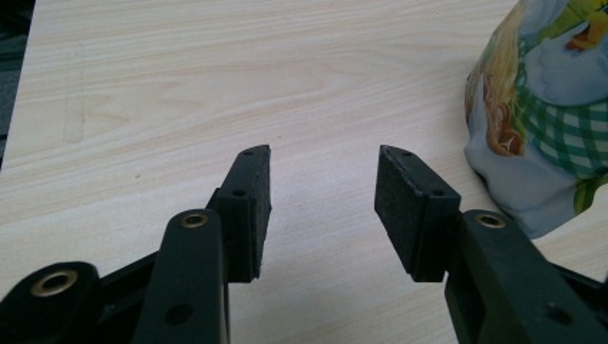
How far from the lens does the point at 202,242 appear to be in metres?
0.07

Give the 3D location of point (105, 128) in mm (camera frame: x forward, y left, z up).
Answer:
(169, 108, 24)

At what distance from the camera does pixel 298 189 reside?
154 mm

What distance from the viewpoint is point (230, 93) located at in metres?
0.19

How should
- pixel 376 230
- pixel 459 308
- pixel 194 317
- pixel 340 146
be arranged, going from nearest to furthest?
pixel 194 317 < pixel 459 308 < pixel 376 230 < pixel 340 146

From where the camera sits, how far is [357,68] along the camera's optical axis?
204mm

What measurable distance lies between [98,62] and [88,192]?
97 mm

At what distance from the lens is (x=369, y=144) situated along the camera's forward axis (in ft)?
0.56

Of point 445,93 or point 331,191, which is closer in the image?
point 331,191

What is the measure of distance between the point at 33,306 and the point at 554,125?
153 mm

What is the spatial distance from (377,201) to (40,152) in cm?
17.0

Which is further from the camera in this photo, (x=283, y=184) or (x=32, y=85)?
(x=32, y=85)

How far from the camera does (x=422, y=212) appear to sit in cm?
7.8

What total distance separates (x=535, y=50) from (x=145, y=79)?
200mm

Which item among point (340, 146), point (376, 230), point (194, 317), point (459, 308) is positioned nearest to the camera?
point (194, 317)

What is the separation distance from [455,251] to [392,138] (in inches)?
4.11

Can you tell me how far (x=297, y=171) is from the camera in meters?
0.16

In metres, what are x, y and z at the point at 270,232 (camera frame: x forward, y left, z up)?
(0.141, 0.015, -0.027)

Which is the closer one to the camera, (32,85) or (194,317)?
(194,317)

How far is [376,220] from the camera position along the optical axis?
147 millimetres

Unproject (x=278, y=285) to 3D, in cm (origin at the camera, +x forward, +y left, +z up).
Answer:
(12.9, 1.0, -4.7)

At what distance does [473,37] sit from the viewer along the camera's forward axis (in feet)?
0.75

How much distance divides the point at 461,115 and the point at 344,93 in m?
0.07
